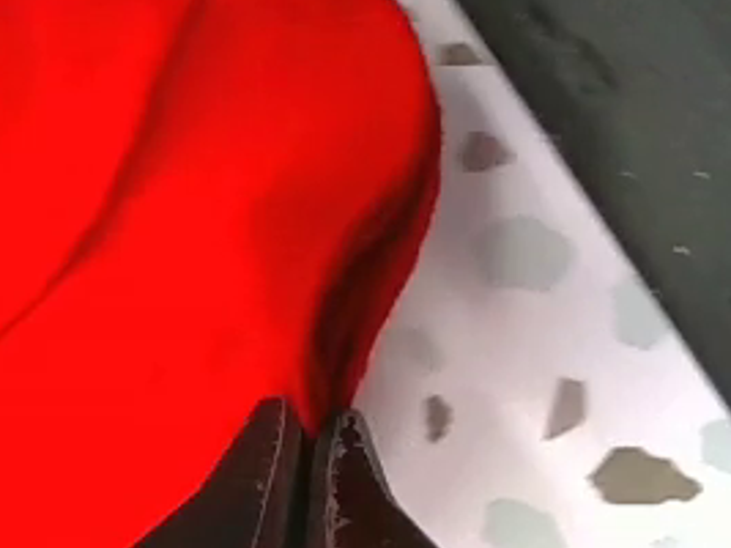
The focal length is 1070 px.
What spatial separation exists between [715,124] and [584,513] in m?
0.081

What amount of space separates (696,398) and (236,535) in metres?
0.131

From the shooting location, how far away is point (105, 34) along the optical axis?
20.3cm

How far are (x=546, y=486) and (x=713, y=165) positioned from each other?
0.072m

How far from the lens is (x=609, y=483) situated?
212 millimetres

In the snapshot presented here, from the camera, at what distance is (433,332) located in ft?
0.739

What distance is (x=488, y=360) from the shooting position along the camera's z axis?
221 mm

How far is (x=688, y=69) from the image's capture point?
0.642 feet

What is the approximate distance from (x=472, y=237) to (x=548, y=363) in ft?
0.098

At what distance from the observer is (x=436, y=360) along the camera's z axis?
0.740 feet

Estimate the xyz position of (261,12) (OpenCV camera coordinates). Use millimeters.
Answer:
(-20, -50, 201)

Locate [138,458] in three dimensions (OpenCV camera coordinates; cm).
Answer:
(-5.3, 4.3, 25.1)

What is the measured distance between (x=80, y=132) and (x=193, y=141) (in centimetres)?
2.4

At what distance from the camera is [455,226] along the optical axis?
0.221 metres

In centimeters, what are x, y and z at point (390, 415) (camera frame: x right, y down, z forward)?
(0.5, 3.0, 23.1)

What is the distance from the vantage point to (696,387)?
203mm

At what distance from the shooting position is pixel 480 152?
0.218 metres
